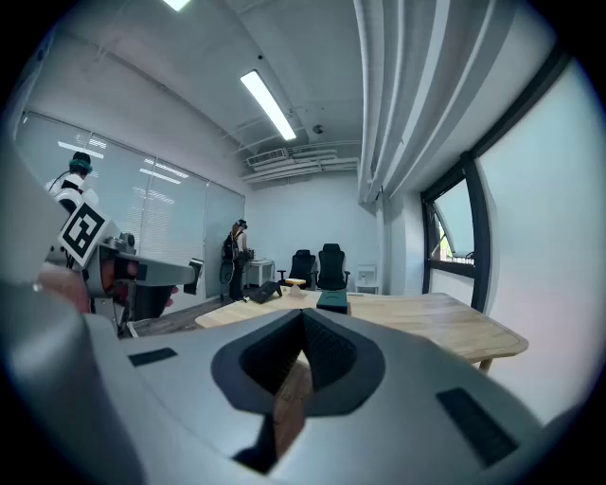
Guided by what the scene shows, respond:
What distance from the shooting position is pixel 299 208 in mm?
3284

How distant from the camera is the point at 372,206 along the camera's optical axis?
9.251 ft

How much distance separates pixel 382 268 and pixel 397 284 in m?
0.41

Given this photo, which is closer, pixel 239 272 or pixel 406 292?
pixel 406 292

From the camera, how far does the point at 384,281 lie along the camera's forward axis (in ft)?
8.23

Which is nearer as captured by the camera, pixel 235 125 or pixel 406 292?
pixel 406 292

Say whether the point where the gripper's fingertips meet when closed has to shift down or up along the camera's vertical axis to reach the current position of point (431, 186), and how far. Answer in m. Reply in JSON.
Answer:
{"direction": "up", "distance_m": 0.693}

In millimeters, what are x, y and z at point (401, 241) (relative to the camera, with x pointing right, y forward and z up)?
(1382, 1785, -20)

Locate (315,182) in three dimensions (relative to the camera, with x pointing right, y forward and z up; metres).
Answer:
(0.287, 3.228, 1.349)

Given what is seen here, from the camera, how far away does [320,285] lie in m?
2.49

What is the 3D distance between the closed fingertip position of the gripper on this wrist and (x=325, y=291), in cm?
84.7

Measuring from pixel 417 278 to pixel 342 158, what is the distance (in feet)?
8.02

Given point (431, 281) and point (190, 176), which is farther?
point (190, 176)

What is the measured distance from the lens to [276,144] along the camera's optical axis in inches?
118.73

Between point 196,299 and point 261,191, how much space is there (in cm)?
295.7

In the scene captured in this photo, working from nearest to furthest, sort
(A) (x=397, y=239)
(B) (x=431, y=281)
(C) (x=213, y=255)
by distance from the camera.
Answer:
(B) (x=431, y=281), (A) (x=397, y=239), (C) (x=213, y=255)

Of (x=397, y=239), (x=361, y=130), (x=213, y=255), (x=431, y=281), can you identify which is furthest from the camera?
(x=213, y=255)

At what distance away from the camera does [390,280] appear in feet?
7.52

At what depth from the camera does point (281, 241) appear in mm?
3352

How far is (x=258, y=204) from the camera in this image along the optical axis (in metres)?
3.63

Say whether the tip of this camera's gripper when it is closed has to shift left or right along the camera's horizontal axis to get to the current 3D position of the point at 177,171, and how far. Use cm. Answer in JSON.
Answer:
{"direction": "left", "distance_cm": 218.6}

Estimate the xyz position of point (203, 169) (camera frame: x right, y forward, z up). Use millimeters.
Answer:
(-2005, 2348, 1409)

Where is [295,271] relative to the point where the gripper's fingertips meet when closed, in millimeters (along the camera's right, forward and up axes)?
(-153, 2835, -610)

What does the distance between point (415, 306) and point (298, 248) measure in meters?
2.66

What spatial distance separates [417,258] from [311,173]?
9.212 feet

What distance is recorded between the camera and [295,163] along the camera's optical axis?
2841 mm

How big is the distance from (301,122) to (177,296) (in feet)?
12.68
